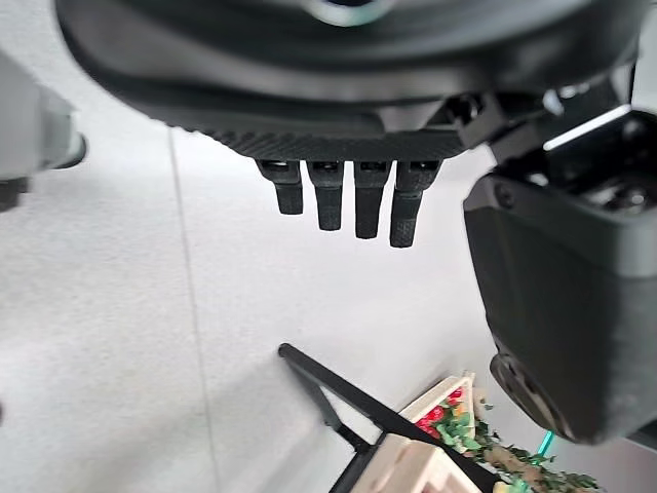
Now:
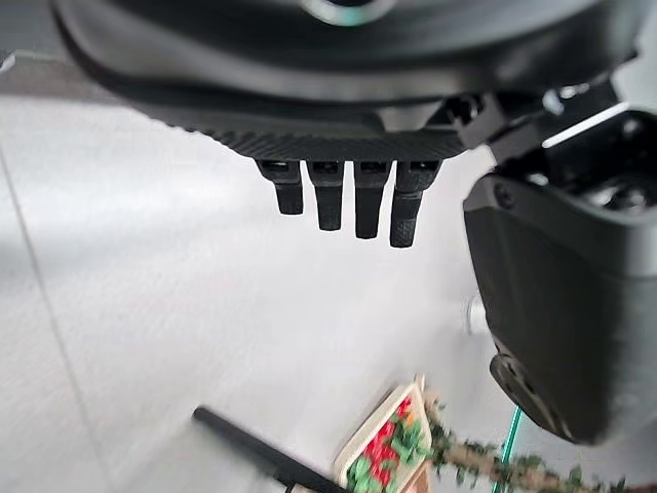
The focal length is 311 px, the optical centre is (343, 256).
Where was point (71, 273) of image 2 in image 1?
[206, 191]
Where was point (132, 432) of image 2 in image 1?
[229, 352]
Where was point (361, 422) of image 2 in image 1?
[411, 400]
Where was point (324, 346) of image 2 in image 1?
[393, 317]
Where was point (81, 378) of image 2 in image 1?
[199, 291]
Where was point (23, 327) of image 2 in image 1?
[162, 231]
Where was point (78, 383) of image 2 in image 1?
[196, 295]
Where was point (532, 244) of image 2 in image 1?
on the gripper
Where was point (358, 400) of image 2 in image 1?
[412, 377]
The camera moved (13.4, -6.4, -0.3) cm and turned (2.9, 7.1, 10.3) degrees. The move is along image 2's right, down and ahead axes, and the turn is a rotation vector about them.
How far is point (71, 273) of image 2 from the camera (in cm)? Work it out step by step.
In image 1: (206, 191)
Lens distortion: small
Corrected for the turn = (206, 191) rotated by (-2.9, -7.1, -10.3) degrees = (150, 234)
Parallax in x = 150 − 71 = 79 px
Pixels from centre = 150 − 343 = -193 px
Depth = (focal length × move right − pixels from centre × move ahead) ÷ parallax = (311 × 13.4 − (-193) × (-0.3)) ÷ 79 = (4167.4 − 57.9) ÷ 79 = 4109.5 ÷ 79 = 52.0 cm
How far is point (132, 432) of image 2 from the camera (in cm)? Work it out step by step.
In image 1: (229, 352)
Lens distortion: small
Corrected for the turn = (229, 352) rotated by (-2.9, -7.1, -10.3) degrees = (203, 399)
Parallax in x = 203 − 132 = 71 px
Pixels from centre = 203 − 343 = -140 px
Depth = (focal length × move right − pixels from centre × move ahead) ÷ parallax = (311 × 13.4 − (-140) × (-0.3)) ÷ 71 = (4167.4 − 42) ÷ 71 = 4125.4 ÷ 71 = 58.1 cm
